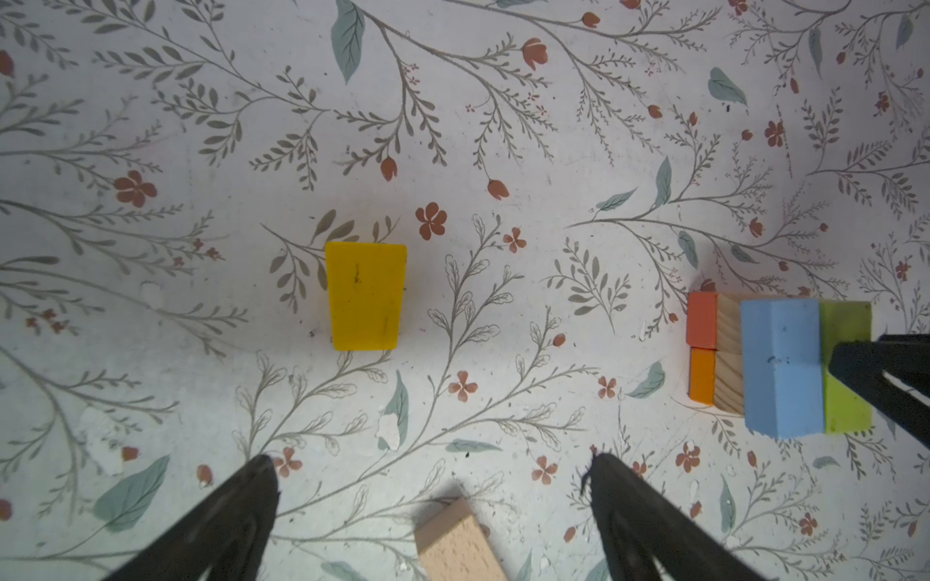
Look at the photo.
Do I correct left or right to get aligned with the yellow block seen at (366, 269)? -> Left.
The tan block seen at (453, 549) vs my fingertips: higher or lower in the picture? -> Lower.
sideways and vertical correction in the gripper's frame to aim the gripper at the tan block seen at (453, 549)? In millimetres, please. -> 8 millimetres to the right, then 78 millimetres down.
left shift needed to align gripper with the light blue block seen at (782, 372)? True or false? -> False.
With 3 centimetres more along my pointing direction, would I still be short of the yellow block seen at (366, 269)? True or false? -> True.
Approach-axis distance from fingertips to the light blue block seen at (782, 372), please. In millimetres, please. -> 55 millimetres.
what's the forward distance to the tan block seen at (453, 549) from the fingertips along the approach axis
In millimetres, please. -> 21 millimetres.
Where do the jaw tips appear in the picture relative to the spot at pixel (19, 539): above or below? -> Above.
